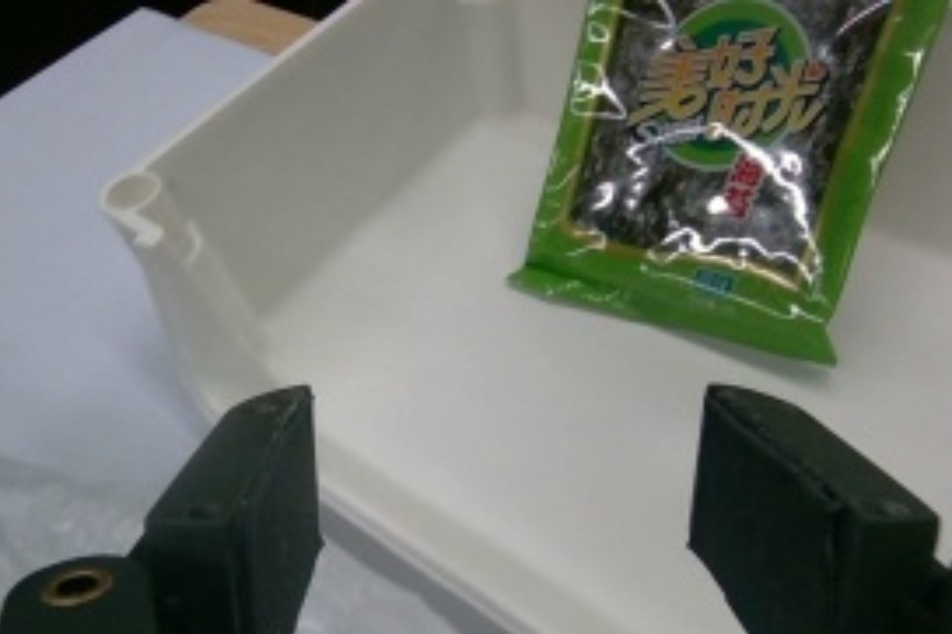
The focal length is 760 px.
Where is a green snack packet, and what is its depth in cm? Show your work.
Pixel: (736, 103)
Edges: (569, 100), (873, 185)
Size in the image = √((873 - 569)² + (185 - 100)²) = 316 px
Physical size ≈ 10.1 cm
Distance from the camera = focal length × physical size / size in the image = 760 × 10.1 / 316 = 24.3 cm
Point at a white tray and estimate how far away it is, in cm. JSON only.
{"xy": [323, 218], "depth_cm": 29.5}
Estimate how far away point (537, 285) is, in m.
0.28
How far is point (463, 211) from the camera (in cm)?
31.7
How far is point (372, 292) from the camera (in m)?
0.30
